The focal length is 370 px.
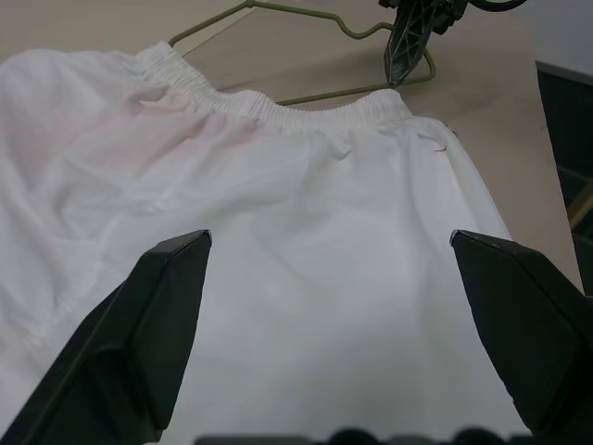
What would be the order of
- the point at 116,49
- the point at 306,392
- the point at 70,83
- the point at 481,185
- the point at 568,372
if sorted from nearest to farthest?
the point at 568,372, the point at 306,392, the point at 481,185, the point at 70,83, the point at 116,49

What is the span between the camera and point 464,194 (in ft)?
0.731

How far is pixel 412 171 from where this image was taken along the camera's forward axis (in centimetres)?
24.6

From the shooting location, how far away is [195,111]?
296 millimetres

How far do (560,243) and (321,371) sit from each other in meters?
0.172

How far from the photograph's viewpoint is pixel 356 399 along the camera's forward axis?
5.89 inches

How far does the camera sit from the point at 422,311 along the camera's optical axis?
0.181 meters

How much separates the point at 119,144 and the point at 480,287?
25.2 cm

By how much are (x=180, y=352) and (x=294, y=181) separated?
0.182 meters

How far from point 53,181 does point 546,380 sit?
273 mm

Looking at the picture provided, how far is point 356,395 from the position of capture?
15.1 cm

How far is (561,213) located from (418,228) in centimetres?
10.8

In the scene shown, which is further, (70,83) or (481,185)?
(70,83)

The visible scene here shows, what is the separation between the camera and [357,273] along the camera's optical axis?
0.645 feet

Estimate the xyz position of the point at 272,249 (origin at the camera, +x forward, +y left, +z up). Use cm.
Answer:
(20.5, 1.3, -1.5)

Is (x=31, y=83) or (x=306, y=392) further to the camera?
(x=31, y=83)

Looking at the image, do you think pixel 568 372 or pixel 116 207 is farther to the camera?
pixel 116 207

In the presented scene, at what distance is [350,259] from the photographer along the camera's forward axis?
8.02 inches

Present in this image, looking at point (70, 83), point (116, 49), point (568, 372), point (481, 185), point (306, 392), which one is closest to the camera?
point (568, 372)

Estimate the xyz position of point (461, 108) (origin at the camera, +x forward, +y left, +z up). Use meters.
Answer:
(0.340, -0.156, 0.109)

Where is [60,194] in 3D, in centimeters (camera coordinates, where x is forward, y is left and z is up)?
(23.0, 15.0, 1.9)

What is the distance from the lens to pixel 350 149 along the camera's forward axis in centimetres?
27.6

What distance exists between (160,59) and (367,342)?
29.0 centimetres
